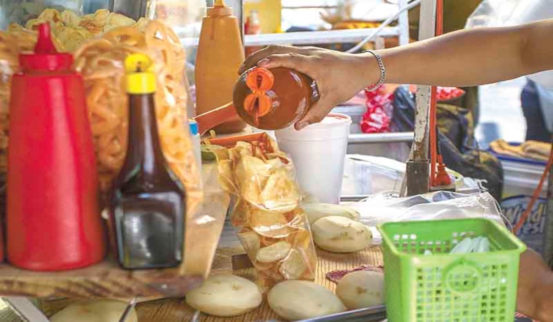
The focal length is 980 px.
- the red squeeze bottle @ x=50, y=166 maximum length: 22.4 centimetres
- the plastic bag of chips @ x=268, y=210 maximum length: 19.6 centimetres
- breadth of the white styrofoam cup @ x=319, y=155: 10.2 centimetres
